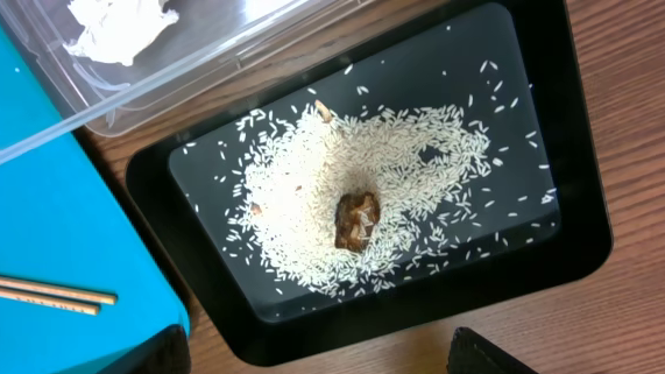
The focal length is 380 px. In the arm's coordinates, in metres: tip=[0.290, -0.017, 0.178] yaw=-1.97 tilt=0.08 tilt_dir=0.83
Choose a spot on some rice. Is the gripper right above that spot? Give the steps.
Rice: pixel (414, 152)
Going straight down, the gripper lands at: (338, 156)
Error right in the picture ~ 0.051 m
Error up in the picture ~ 0.004 m
Picture right, in the arm's axes = (cos(yaw), sin(yaw)) = (cos(-1.97), sin(-1.97)) = (-0.389, -0.921)
Picture up, in the arm's axes = (-sin(yaw), cos(yaw)) = (0.921, -0.389)
Move = error right * picture right + error up * picture up = 0.051 * (-0.389, -0.921) + 0.004 * (0.921, -0.389) = (-0.016, -0.049) m
Goal = tip + move = (0.290, -0.017) + (-0.016, -0.049) = (0.274, -0.066) m
Distance to move = sqrt((-0.016)**2 + (-0.049)**2) = 0.052 m
Lined up (within 0.02 m)? 0.052 >= 0.02, so no
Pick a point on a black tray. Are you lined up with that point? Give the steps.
Black tray: pixel (554, 251)
Going straight down, the gripper lands at: (338, 156)
Error right in the picture ~ 0.156 m
Error up in the picture ~ -0.064 m
Picture right, in the arm's axes = (cos(yaw), sin(yaw)) = (cos(-1.97), sin(-1.97)) = (-0.389, -0.921)
Picture up, in the arm's axes = (-sin(yaw), cos(yaw)) = (0.921, -0.389)
Move = error right * picture right + error up * picture up = 0.156 * (-0.389, -0.921) + (-0.064) * (0.921, -0.389) = (-0.120, -0.119) m
Goal = tip + move = (0.290, -0.017) + (-0.120, -0.119) = (0.170, -0.136) m
Distance to move = sqrt((-0.120)**2 + (-0.119)**2) = 0.169 m
Lined up (within 0.02 m)? 0.169 >= 0.02, so no
